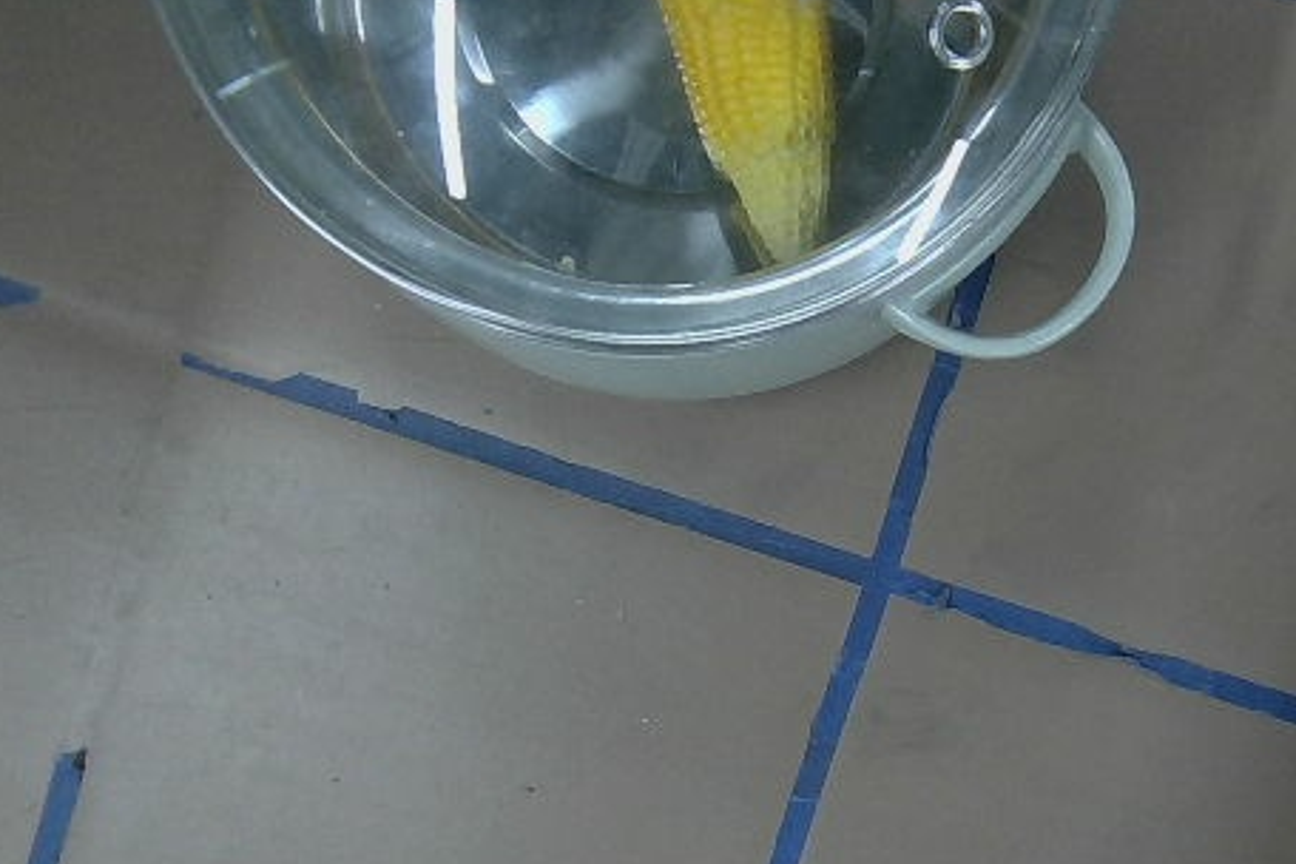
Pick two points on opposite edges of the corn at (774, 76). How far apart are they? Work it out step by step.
Real size ≈ 4.0 cm
Endpoints: (687, 87), (828, 70)
Size in the image = sqrt((828 - 687)^2 + (87 - 70)^2) = 142 px
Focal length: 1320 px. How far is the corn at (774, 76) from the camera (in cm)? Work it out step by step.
Depth = focal length * real size / size in the image = 1320 * 4.0 / 142 = 37.2 cm
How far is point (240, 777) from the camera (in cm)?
45.6
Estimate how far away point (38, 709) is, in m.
0.451
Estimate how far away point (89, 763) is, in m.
0.453
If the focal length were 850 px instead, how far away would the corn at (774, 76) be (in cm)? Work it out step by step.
Depth = focal length * real size / size in the image = 850 * 4.0 / 142 = 23.9 cm
